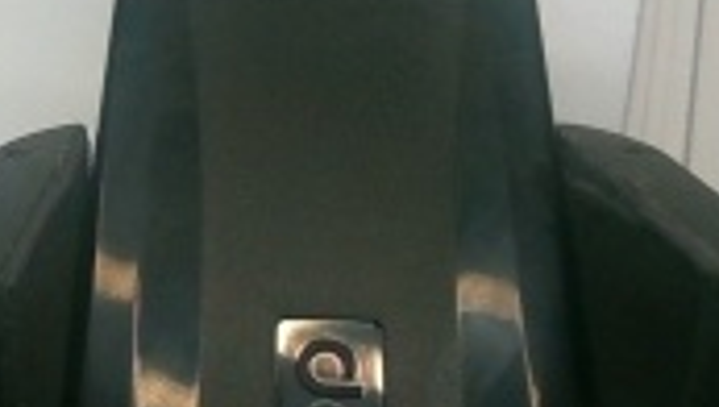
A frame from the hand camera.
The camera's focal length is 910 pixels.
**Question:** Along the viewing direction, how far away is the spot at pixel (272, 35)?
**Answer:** 98 millimeters

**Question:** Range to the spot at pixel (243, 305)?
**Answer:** 82 millimeters

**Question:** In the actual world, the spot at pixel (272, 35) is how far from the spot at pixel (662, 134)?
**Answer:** 87 millimeters

